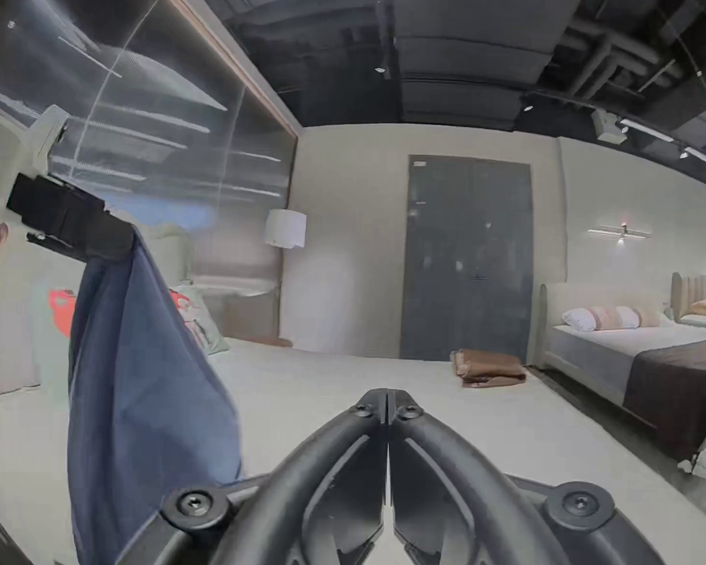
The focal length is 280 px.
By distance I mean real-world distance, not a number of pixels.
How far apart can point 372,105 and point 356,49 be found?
2.644 ft

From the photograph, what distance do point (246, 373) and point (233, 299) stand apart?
1420 mm

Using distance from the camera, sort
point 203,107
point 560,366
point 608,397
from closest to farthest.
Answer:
point 608,397 → point 203,107 → point 560,366

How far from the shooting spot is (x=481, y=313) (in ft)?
8.892

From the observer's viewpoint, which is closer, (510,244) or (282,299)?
(510,244)

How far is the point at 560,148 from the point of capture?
242.9cm

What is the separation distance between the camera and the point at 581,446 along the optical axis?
16.66 inches

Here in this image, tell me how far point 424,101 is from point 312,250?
2055 mm

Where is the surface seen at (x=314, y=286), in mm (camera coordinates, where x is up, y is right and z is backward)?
(-44, -424, -3057)

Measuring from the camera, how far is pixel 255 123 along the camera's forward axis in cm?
226.6

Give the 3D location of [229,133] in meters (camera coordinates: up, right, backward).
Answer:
(1.208, -1.066, -1.949)

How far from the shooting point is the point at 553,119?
8.075 ft

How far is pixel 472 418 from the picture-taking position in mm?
676

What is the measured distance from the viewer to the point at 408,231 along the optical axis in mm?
2869

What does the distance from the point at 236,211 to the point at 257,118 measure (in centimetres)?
96.3

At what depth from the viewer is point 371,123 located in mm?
2957

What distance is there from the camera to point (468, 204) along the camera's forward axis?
2.725m

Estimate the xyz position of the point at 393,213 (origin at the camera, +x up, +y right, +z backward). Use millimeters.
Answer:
(744, 433, -2889)

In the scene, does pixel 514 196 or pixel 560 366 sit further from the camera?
pixel 514 196

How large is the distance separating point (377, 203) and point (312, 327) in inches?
60.54

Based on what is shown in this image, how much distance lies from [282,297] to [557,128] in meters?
4.046

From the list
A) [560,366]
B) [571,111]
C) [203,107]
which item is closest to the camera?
[203,107]
